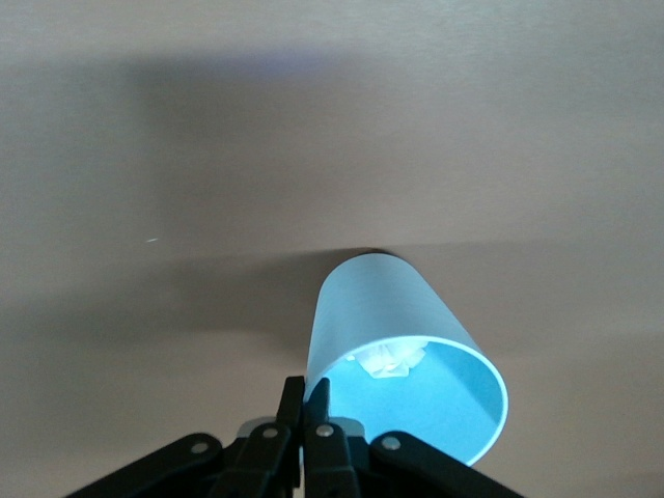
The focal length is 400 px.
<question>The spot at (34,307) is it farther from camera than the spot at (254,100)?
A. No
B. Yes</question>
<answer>B. Yes</answer>
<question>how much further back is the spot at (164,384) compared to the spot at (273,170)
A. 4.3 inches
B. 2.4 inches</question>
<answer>B. 2.4 inches</answer>
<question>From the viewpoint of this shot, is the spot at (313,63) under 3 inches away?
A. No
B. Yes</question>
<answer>A. No</answer>
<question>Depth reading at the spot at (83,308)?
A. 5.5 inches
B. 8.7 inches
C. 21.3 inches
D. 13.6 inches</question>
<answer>B. 8.7 inches</answer>
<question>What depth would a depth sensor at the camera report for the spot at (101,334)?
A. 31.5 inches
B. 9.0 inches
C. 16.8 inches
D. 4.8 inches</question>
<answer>B. 9.0 inches</answer>
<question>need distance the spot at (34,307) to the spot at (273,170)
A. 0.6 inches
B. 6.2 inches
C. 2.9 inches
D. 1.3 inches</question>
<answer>B. 6.2 inches</answer>
